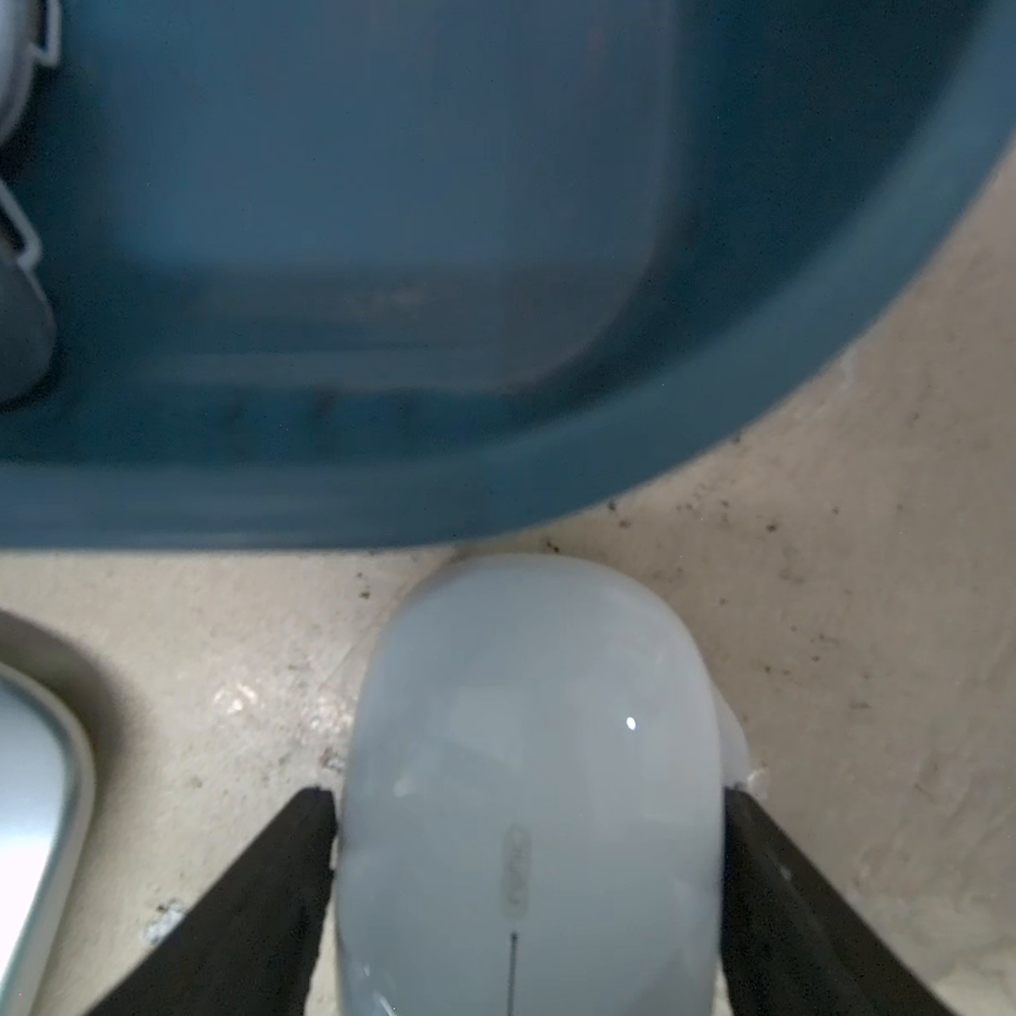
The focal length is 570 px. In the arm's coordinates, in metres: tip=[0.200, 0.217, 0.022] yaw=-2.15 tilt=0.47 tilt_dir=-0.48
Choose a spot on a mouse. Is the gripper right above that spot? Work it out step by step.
Mouse: pixel (512, 925)
Going straight down, the gripper lands at: (526, 828)
Gap right in the picture ≈ -0.001 m
Gap up in the picture ≈ -0.001 m
Picture right, in the arm's axes = (cos(yaw), sin(yaw)) = (cos(-2.15), sin(-2.15)) = (-0.547, -0.837)
Picture up, in the arm's axes = (-sin(yaw), cos(yaw)) = (0.837, -0.547)
Move = gap right · picture right + gap up · picture up = -0.001 · (-0.547, -0.837) + (-0.001) · (0.837, -0.547) = (0.000, 0.001) m
Goal = tip + move = (0.200, 0.217) + (0.000, 0.001) = (0.200, 0.218) m
Length of the move = √(0.000² + 0.001²) = 0.001 m
Lined up (within 0.02 m)? 0.001 < 0.02, so yes
